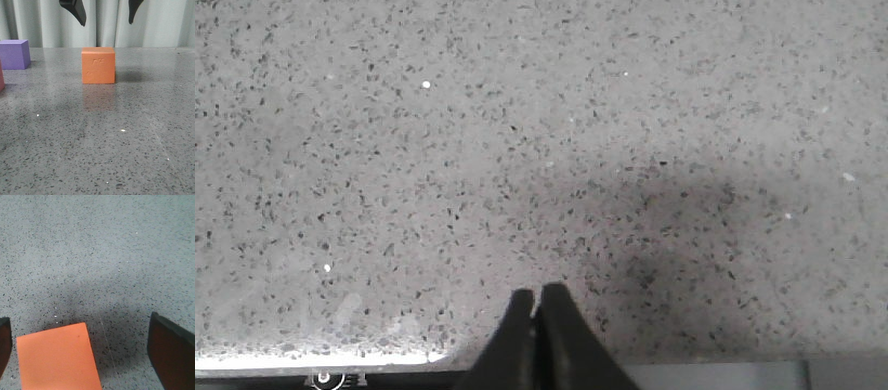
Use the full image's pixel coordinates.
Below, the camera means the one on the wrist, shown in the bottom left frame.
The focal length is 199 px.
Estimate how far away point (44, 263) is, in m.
0.268
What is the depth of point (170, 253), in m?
0.286
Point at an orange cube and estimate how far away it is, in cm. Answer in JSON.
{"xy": [57, 358], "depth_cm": 16.5}
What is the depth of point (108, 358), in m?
0.225
